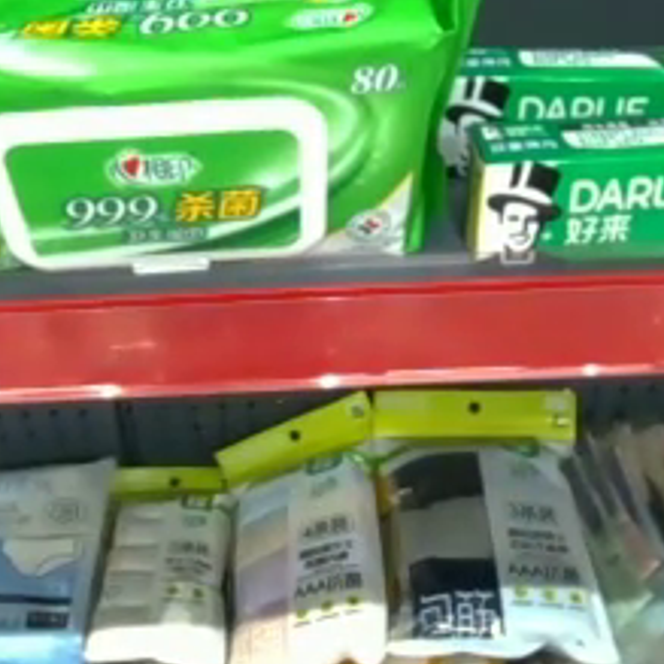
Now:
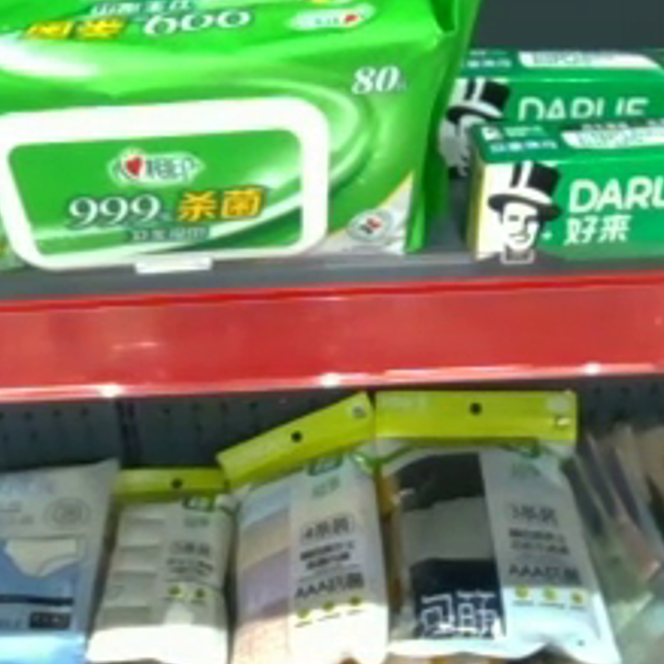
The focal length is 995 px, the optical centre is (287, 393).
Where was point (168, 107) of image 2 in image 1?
[164, 107]
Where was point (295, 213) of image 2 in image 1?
[293, 214]
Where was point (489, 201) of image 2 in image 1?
[489, 201]
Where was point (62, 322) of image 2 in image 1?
[60, 323]
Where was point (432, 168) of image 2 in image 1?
[431, 168]
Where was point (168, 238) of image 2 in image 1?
[165, 238]
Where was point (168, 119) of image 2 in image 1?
[164, 119]
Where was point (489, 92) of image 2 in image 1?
[489, 91]
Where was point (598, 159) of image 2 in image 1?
[599, 158]
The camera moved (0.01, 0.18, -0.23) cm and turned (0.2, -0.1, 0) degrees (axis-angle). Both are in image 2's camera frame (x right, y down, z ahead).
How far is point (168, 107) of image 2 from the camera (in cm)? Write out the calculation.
Same point in image 1: (164, 107)
Lens distortion: small
With the camera's turn undone = (164, 107) rotated by (-0.2, 0.1, 0) degrees = (166, 111)
Parallax in y = 111 − 107 = 4 px, too small to triangulate
Depth by eye ≈ 32.2 cm
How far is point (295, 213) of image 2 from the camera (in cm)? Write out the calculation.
Same point in image 1: (293, 214)
Lens distortion: small
With the camera's turn undone = (293, 214) rotated by (-0.2, 0.1, 0) degrees = (295, 218)
Parallax in y = 218 − 213 = 5 px, too small to triangulate
Depth by eye ≈ 36.1 cm
